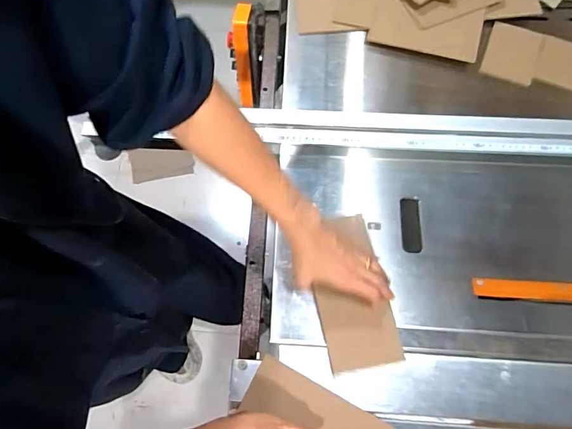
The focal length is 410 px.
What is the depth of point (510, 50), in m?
0.748
